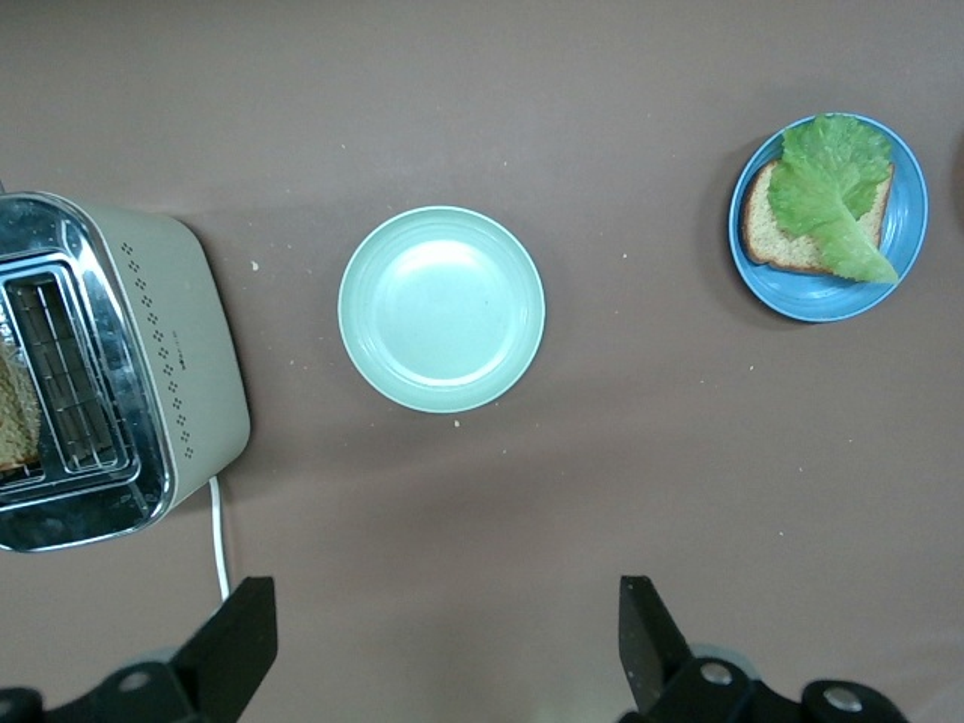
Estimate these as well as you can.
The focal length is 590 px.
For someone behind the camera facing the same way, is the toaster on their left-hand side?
yes
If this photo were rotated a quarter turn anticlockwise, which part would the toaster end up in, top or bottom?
bottom
